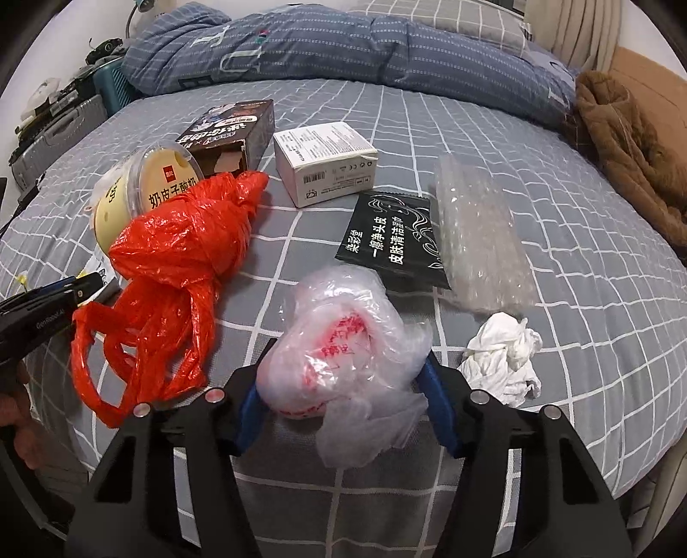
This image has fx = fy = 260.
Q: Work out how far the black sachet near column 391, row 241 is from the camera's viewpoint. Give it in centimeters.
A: It's 15.1 cm away.
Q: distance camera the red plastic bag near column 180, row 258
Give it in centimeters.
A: I'd estimate 10.2 cm.
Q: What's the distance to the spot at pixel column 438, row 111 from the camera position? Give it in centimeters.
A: Looks like 45.4 cm.
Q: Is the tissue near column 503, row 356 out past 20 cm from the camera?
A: no
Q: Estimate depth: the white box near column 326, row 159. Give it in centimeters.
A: Close to 17.8 cm.
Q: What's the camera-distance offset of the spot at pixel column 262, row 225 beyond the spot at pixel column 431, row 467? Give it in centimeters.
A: I'd say 9.2 cm.
